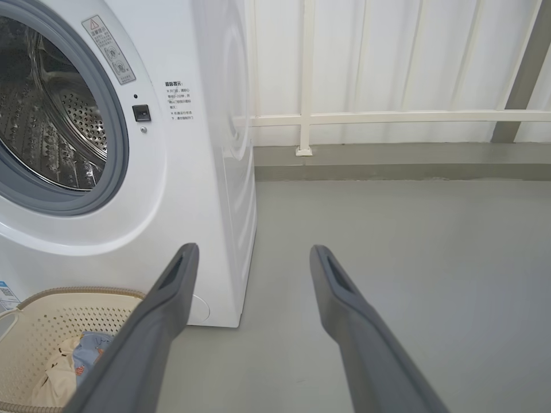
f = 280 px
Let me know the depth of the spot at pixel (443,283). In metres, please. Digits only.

0.684

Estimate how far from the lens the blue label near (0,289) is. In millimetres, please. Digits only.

547

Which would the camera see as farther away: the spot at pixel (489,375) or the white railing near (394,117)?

white railing near (394,117)

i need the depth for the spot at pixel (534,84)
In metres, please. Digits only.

1.065

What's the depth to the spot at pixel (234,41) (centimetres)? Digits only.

47.0

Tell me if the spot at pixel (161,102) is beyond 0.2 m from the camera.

Yep

